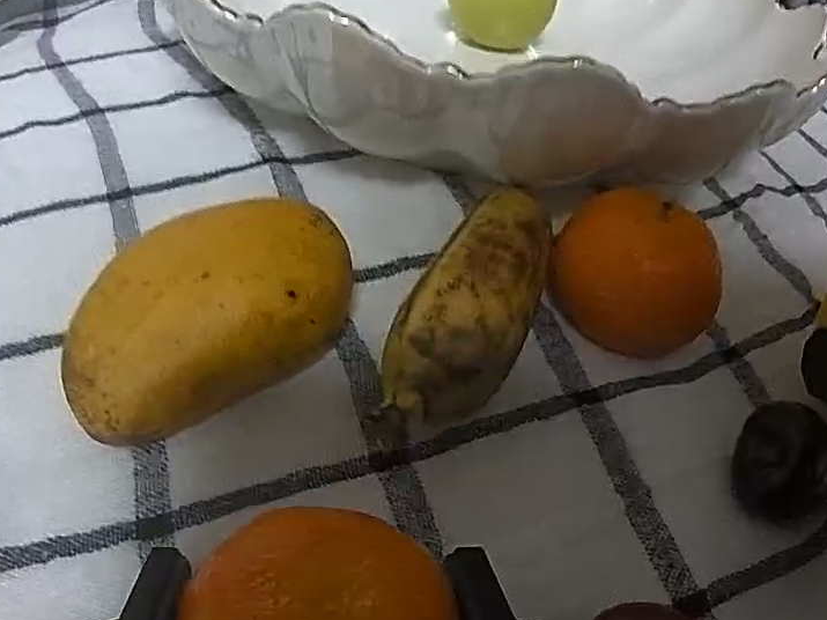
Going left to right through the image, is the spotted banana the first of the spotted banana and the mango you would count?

no

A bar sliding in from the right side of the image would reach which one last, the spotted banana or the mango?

the mango

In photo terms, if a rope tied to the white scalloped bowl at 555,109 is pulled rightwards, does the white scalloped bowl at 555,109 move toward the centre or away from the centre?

away from the centre

